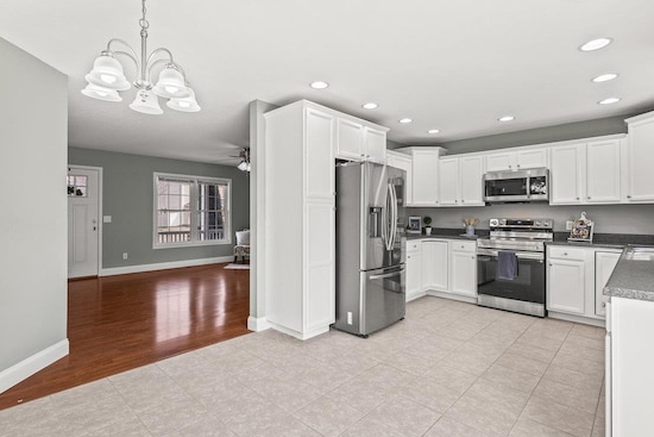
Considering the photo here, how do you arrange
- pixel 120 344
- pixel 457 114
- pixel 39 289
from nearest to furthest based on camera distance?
pixel 39 289 < pixel 120 344 < pixel 457 114

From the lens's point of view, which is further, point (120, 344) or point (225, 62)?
point (120, 344)

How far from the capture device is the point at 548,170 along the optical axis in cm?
442

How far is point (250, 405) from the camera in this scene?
2.22 meters

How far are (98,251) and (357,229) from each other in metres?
5.64

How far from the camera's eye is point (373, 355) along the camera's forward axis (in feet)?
10.0

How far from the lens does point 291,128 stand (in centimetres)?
338

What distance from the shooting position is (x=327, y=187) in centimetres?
357

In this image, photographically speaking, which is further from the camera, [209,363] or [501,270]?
[501,270]

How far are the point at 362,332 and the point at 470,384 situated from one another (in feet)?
3.78

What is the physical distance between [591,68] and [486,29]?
50.9 inches

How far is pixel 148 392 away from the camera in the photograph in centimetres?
236

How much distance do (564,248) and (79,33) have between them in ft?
16.8

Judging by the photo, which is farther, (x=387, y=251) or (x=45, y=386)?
(x=387, y=251)

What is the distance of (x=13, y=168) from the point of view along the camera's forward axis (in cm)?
240

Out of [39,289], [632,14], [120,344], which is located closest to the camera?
[632,14]

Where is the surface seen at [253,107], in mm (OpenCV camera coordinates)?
(-806, -1211, 3645)

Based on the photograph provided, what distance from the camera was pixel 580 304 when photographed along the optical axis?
401cm

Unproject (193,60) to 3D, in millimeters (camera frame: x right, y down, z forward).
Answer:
(-1074, -1266, 2639)

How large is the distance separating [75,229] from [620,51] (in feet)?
26.1

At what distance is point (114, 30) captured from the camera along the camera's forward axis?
2157mm

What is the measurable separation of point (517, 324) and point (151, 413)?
3.76m

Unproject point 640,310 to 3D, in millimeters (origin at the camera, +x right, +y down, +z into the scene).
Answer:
(1330, 388, 1514)
